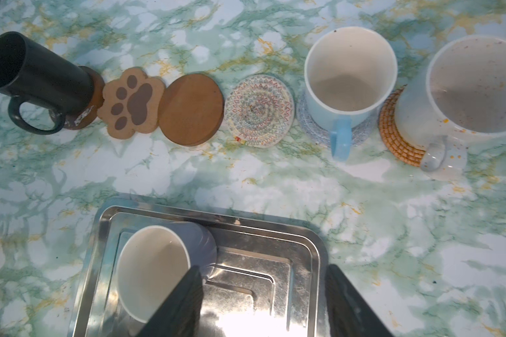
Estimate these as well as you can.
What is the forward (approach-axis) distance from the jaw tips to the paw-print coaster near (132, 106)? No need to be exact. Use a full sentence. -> The fingertips would draw level with the paw-print coaster near (132, 106) after a forward move of 30 cm.
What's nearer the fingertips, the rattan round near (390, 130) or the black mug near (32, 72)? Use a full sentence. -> Of the two candidates, the rattan round near (390, 130) and the black mug near (32, 72), the one nearest the TCP is the rattan round.
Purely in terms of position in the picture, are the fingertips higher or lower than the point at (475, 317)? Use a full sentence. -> The fingertips are higher in the picture.
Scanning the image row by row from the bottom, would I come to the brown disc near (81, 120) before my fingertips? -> No.
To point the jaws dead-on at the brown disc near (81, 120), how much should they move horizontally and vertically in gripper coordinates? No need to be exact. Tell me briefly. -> Shift 31 cm to the left and 4 cm down.
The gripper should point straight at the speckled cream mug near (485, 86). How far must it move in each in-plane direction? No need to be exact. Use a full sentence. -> The gripper is lined up with the speckled cream mug near (485, 86) once it moves 24 cm to the right and 4 cm up.
